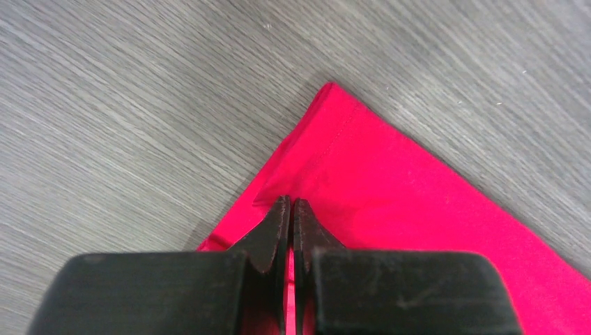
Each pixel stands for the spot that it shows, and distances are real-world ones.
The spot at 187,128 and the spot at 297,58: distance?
0.071 metres
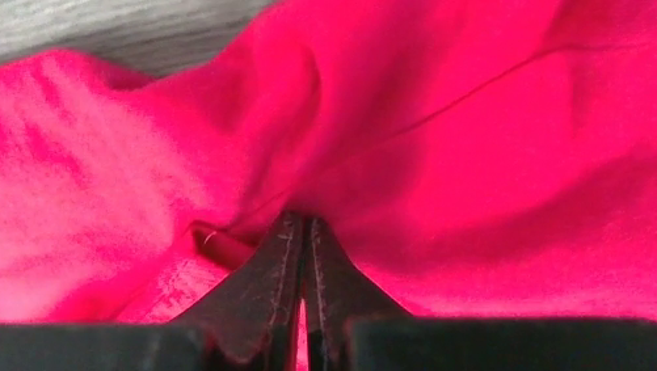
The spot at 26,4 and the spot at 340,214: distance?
0.090 metres
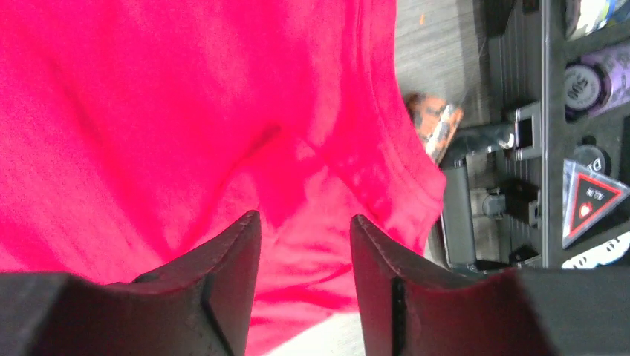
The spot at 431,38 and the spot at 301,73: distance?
0.095 metres
